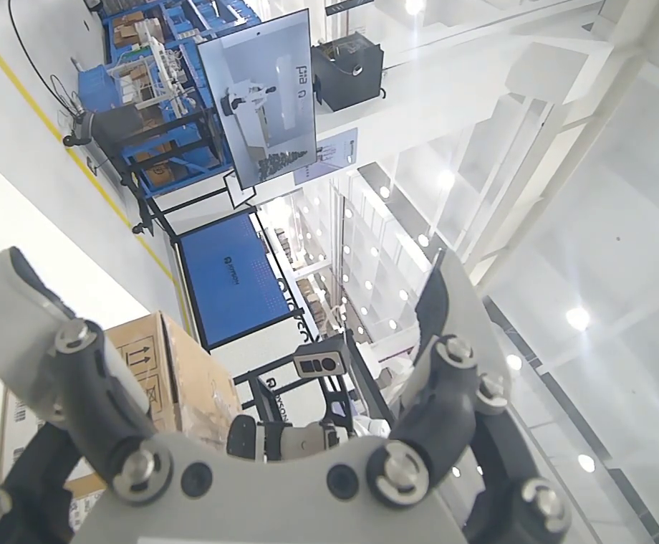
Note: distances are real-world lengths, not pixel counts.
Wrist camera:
From pixel (x=541, y=402) to pixel (x=301, y=128) it is 4.8 meters.
The real-world distance between pixel (x=162, y=264) and pixel (x=535, y=147) is approximately 4.7 meters.
Pixel (x=162, y=264) sits 3.4 meters from the camera.
As far as I can tell, pixel (x=535, y=147) is 4.6 meters from the camera.
The depth of pixel (x=169, y=229) is 3.8 meters.
The actual distance between pixel (x=98, y=77) and pixel (x=77, y=416) is close to 3.9 meters.
